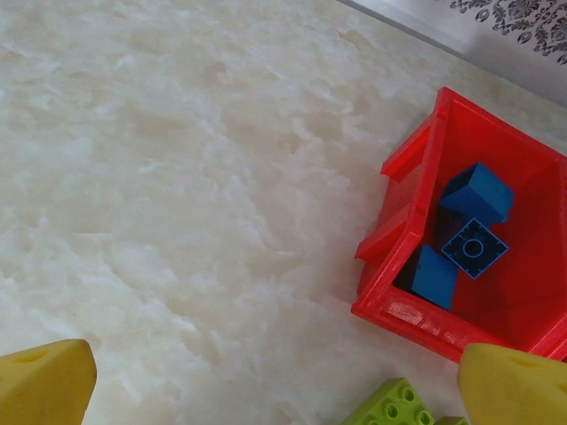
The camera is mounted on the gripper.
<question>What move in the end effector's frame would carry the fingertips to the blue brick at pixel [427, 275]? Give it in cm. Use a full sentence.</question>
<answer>Shift 10.6 cm to the right, 7.1 cm down and 14.7 cm forward.</answer>
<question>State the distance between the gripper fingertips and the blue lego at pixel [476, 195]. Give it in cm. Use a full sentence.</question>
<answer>The distance from the fingertips to the blue lego at pixel [476, 195] is 24.0 cm.</answer>
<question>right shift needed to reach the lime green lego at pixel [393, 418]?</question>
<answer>Yes</answer>
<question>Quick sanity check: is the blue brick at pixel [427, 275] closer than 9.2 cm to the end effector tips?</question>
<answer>No</answer>
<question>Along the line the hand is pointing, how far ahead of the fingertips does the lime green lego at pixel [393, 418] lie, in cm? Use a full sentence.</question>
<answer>In the pointing direction, the distance still to close between the jaws and the lime green lego at pixel [393, 418] is 7.6 cm.</answer>
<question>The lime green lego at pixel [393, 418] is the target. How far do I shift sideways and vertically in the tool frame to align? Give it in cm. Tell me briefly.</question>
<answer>Shift 7.0 cm to the right and 12.6 cm down.</answer>
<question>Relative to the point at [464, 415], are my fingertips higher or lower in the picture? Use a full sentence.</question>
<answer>In the picture, the fingertips appear higher than the point at [464, 415].</answer>
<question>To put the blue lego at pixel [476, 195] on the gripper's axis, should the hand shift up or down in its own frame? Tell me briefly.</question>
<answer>The gripper should go down.</answer>
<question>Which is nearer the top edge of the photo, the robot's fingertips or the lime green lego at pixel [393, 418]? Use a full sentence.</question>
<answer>The robot's fingertips are nearer the top of the photo than the lime green lego at pixel [393, 418].</answer>
